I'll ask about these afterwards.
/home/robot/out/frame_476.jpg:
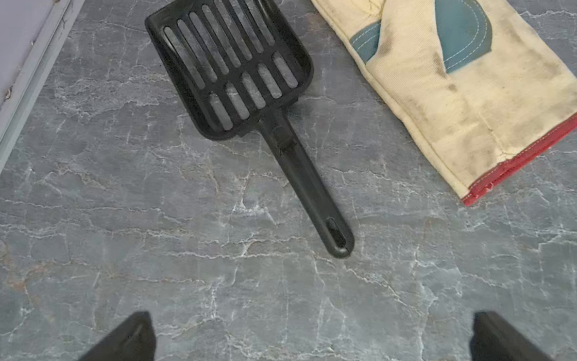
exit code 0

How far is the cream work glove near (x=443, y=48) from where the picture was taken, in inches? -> 9.9 inches
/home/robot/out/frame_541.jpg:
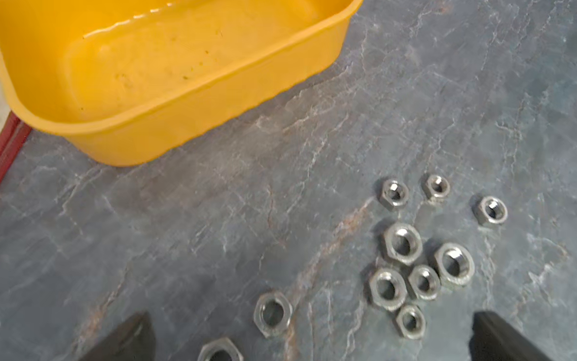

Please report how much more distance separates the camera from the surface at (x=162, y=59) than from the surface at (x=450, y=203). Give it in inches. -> 1.8 inches
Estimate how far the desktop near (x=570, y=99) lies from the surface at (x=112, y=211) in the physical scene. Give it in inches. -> 15.0 inches
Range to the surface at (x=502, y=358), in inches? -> 3.2 inches
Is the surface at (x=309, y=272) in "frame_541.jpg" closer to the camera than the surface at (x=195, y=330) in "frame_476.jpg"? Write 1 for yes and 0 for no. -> 1
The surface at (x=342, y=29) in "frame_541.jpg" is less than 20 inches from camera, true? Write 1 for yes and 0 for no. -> 1
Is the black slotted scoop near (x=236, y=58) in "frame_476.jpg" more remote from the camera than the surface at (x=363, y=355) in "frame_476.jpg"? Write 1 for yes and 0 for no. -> 1
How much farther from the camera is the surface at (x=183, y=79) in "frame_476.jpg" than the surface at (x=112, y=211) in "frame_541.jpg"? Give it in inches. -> 1.5 inches
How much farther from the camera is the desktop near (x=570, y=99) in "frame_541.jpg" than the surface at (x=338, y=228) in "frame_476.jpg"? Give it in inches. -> 1.5 inches
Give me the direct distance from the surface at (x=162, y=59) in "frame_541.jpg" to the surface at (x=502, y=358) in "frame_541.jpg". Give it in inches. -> 11.4 inches
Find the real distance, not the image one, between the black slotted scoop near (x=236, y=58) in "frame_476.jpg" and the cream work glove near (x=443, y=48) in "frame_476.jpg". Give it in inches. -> 6.8 inches
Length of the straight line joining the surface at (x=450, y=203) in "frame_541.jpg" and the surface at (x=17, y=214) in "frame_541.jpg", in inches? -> 11.7 inches
